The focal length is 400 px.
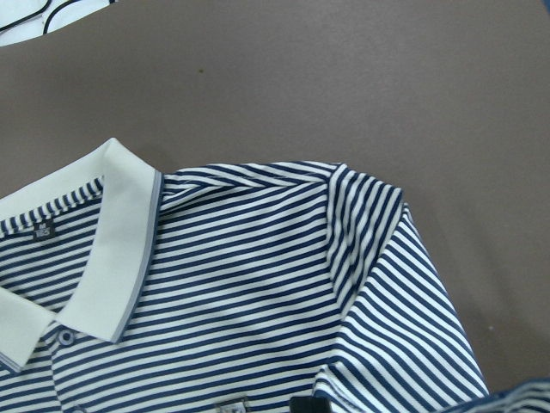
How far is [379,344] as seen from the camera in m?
0.181

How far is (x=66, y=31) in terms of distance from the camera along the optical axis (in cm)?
29.6

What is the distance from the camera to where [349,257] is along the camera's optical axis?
22.4cm

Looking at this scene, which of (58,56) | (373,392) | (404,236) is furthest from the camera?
(58,56)

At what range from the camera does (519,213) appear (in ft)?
0.732

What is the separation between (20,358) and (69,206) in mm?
103

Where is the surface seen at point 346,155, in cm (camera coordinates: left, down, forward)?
(-4.4, -3.1, 24.6)

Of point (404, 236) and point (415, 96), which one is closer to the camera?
point (404, 236)

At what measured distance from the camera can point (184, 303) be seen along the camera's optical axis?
247 mm

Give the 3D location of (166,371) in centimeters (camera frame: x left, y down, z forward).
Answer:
(6.8, 10.2, 24.5)

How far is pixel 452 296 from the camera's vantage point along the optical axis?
0.735 feet

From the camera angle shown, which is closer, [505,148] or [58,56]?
[505,148]

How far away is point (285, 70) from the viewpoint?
0.261 meters

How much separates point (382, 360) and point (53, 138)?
26.2cm

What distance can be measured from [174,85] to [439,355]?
22.8 cm

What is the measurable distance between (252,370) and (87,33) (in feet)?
0.864

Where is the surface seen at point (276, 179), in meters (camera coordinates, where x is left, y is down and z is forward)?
(0.000, -0.016, 0.249)

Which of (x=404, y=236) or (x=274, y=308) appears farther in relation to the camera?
(x=274, y=308)

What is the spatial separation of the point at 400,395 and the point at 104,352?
18.2cm

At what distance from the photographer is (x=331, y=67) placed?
10.05 inches

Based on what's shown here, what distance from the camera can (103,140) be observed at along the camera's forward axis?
0.914 ft

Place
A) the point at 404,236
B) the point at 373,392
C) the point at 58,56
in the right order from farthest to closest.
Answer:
the point at 58,56 > the point at 404,236 > the point at 373,392

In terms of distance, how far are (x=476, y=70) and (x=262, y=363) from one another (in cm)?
21.6
